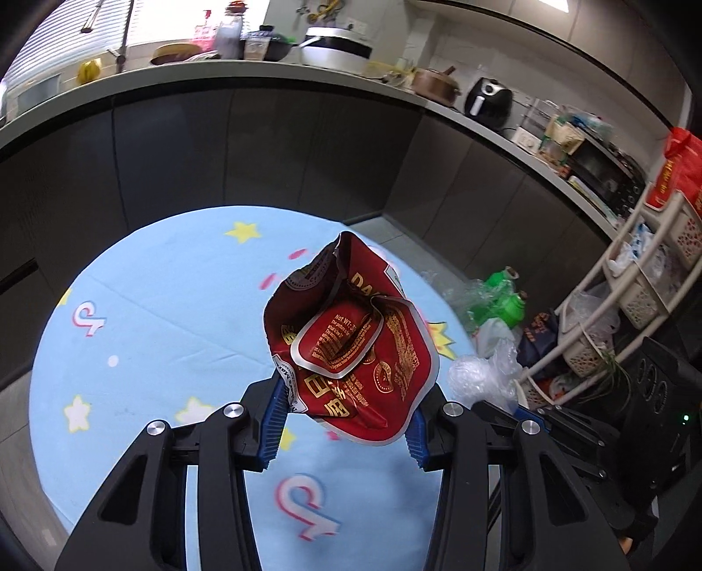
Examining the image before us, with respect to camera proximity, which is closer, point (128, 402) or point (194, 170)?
point (128, 402)

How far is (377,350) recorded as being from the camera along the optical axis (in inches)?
3.75

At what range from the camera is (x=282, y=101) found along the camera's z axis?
0.660 meters

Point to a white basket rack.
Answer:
(635, 272)

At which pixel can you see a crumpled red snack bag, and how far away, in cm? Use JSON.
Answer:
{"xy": [351, 346], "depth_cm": 10.0}

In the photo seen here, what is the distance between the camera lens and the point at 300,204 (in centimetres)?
107.3

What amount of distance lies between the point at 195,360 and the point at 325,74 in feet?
2.968

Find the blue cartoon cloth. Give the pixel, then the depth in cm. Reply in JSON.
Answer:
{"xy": [153, 316], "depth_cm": 23.8}

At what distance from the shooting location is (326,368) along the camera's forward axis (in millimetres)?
97

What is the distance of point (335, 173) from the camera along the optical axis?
1.081 m

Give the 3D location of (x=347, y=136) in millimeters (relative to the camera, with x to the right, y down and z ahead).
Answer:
(12, -647, 964)

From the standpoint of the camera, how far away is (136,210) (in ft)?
1.859

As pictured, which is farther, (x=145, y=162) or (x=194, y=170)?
(x=194, y=170)

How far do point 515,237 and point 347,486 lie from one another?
130.4 cm

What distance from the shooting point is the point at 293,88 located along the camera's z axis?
2.130 ft

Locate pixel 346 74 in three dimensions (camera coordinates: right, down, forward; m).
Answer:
(0.008, -0.772, 0.713)

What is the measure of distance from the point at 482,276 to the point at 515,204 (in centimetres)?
43.3

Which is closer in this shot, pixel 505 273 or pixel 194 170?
pixel 194 170

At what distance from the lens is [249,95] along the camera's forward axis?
57.5 cm

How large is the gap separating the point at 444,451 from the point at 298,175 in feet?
3.403
